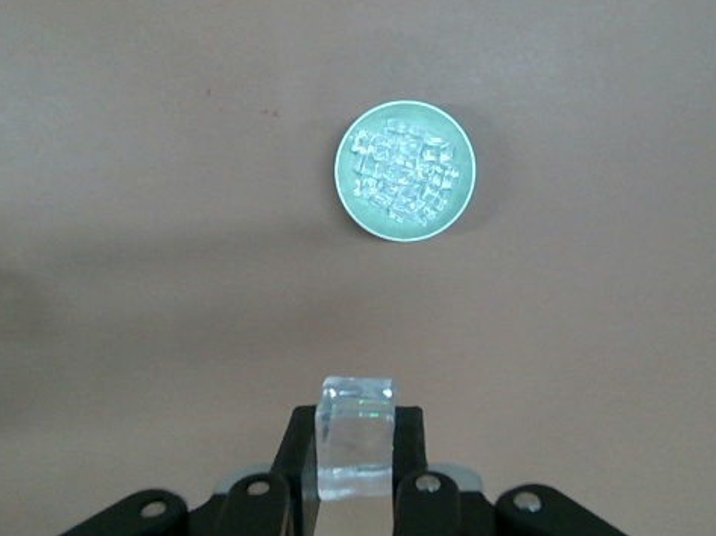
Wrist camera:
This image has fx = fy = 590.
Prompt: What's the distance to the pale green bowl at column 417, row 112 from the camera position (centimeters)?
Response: 57 centimeters

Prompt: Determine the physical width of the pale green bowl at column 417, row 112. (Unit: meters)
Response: 0.14 meters

